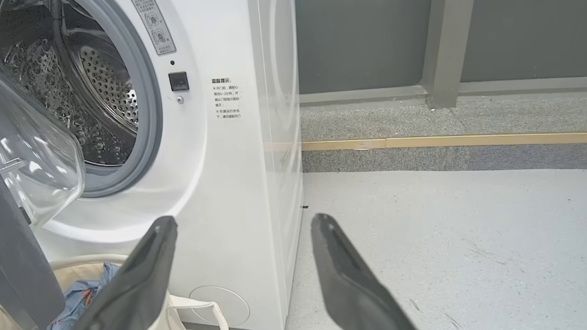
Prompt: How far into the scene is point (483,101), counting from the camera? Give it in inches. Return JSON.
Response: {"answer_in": 51}

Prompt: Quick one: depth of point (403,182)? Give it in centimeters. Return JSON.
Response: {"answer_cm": 108}

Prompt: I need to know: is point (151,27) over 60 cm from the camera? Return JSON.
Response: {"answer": false}

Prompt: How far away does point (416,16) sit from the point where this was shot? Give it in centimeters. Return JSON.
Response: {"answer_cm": 122}

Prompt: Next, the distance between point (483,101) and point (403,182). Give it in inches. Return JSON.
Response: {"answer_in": 19}

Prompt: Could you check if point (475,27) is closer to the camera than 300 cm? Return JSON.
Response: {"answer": true}

